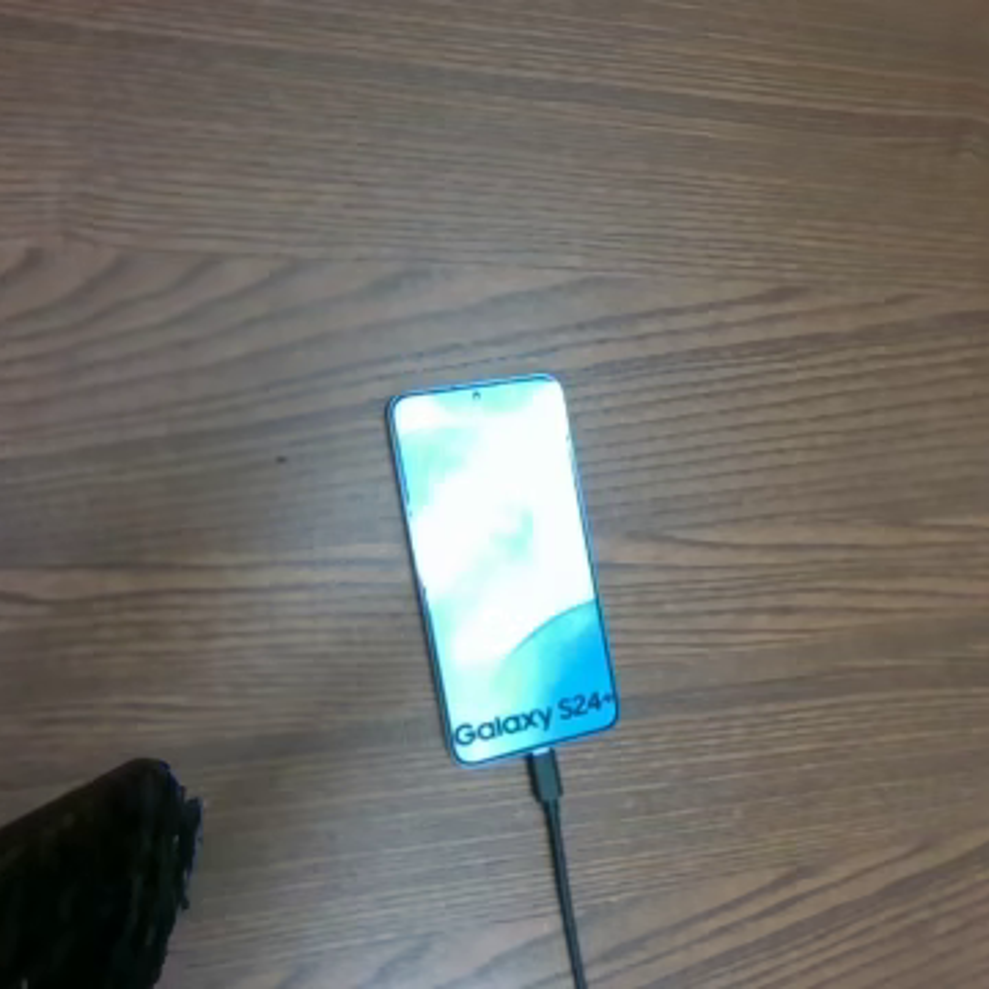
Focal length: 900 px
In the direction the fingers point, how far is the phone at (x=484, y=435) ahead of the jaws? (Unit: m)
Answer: Looking down the gripper's axis, the fingertips are behind the phone at (x=484, y=435) by 0.282 m.
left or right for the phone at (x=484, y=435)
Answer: In the photo, the phone at (x=484, y=435) is found to the left of the gripper.
